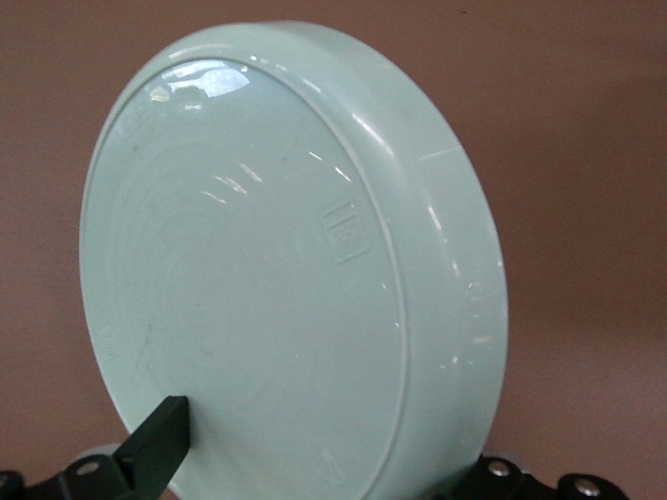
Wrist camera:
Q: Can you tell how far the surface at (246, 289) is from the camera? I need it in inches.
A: Roughly 4.7 in from the viewpoint.
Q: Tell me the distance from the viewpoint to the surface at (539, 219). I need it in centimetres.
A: Depth: 25.9 cm.
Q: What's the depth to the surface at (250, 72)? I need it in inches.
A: Its depth is about 4.2 in.
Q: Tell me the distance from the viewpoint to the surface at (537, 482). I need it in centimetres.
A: Somewhere near 10.4 cm.
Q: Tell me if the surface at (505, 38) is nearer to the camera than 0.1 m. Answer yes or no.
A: No
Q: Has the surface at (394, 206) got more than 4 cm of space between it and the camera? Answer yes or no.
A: Yes
